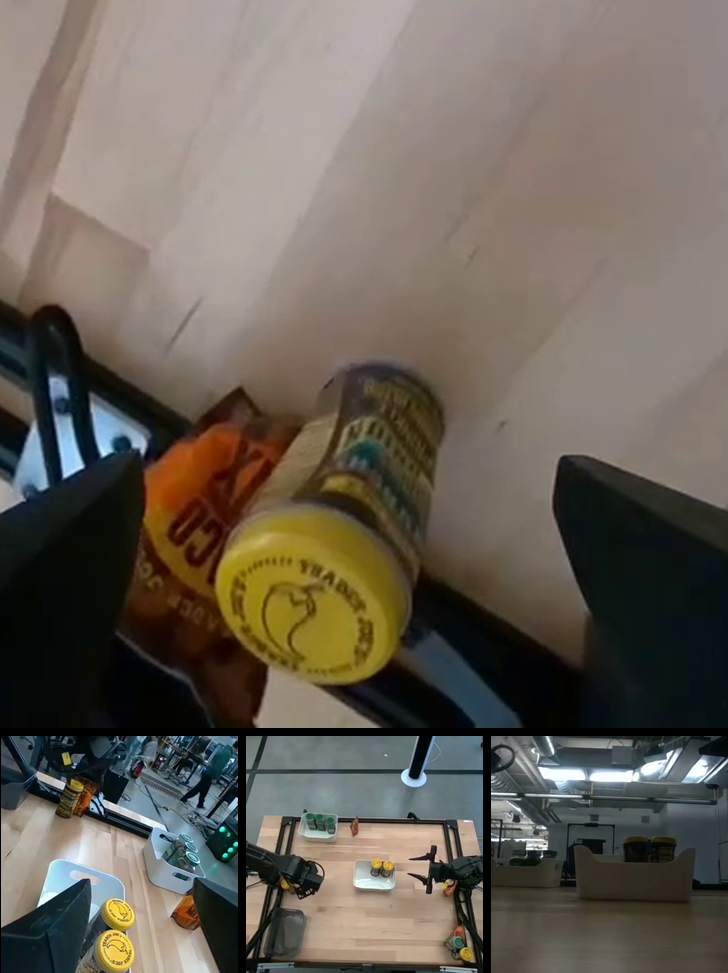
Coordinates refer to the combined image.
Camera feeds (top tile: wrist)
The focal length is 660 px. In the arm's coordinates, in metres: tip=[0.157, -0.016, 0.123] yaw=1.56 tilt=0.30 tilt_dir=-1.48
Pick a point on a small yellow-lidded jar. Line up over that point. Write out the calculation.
Small yellow-lidded jar: pixel (318, 546)
Spot straight below the gripper: (421, 285)
Offset right in the picture ≈ -0.011 m
Offset up in the picture ≈ -0.040 m
Picture right, in the arm's axes = (cos(yaw), sin(yaw)) = (cos(1.56), sin(1.56)) = (0.011, 1.000)
Picture up, in the arm's axes = (-sin(yaw), cos(yaw)) = (-1.000, 0.011)
Move = offset right × picture right + offset up × picture up = -0.011 × (0.011, 1.000) + (-0.040) × (-1.000, 0.011) = (0.040, -0.011) m
New position = tip + move = (0.157, -0.016) + (0.040, -0.011) = (0.197, -0.027) m
Length of the move = √(0.040² + (-0.011)²) = 0.041 m
Lined up already (within 0.02 m)? 0.041 ≥ 0.02, so no
